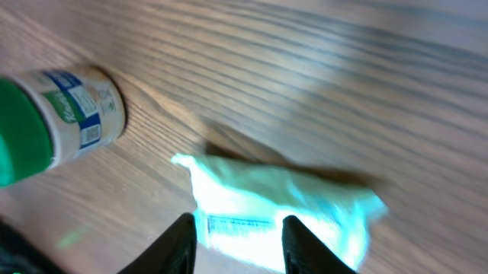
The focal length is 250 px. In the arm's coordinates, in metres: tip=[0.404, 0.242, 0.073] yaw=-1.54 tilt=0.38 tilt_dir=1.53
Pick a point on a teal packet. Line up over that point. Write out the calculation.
Teal packet: pixel (248, 194)
Spot straight below the gripper: (285, 147)
Offset right in the image ~ -0.017 m
Offset up in the image ~ -0.025 m
Image right, in the arm's axes = (cos(yaw), sin(yaw)) = (cos(-1.54), sin(-1.54)) = (0.031, -1.000)
Image up, in the arm's axes = (-sin(yaw), cos(yaw)) = (1.000, 0.031)
Move = offset right * image right + offset up * image up = -0.017 * (0.031, -1.000) + (-0.025) * (1.000, 0.031) = (-0.026, 0.016) m
Goal = tip + move = (0.404, 0.242) + (-0.026, 0.016) = (0.378, 0.258) m
Distance to move = sqrt((-0.026)**2 + 0.016**2) = 0.031 m
Lined up before moving (within 0.02 m)? 0.031 >= 0.02, so no
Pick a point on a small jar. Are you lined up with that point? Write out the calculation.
Small jar: pixel (63, 113)
Spot straight below the gripper: (285, 147)
Offset right in the image ~ -0.133 m
Offset up in the image ~ 0.021 m
Image right, in the arm's axes = (cos(yaw), sin(yaw)) = (cos(-1.54), sin(-1.54)) = (0.031, -1.000)
Image up, in the arm's axes = (-sin(yaw), cos(yaw)) = (1.000, 0.031)
Move = offset right * image right + offset up * image up = -0.133 * (0.031, -1.000) + 0.021 * (1.000, 0.031) = (0.017, 0.134) m
Goal = tip + move = (0.404, 0.242) + (0.017, 0.134) = (0.421, 0.376) m
Distance to move = sqrt(0.017**2 + 0.134**2) = 0.135 m
Lined up (within 0.02 m)? 0.135 >= 0.02, so no
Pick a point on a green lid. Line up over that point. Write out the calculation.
Green lid: pixel (26, 145)
Spot straight below the gripper: (285, 147)
Offset right in the image ~ -0.133 m
Offset up in the image ~ 0.009 m
Image right, in the arm's axes = (cos(yaw), sin(yaw)) = (cos(-1.54), sin(-1.54)) = (0.031, -1.000)
Image up, in the arm's axes = (-sin(yaw), cos(yaw)) = (1.000, 0.031)
Move = offset right * image right + offset up * image up = -0.133 * (0.031, -1.000) + 0.009 * (1.000, 0.031) = (0.005, 0.133) m
Goal = tip + move = (0.404, 0.242) + (0.005, 0.133) = (0.409, 0.375) m
Distance to move = sqrt(0.005**2 + 0.133**2) = 0.133 m
Lined up before moving (within 0.02 m)? 0.133 >= 0.02, so no
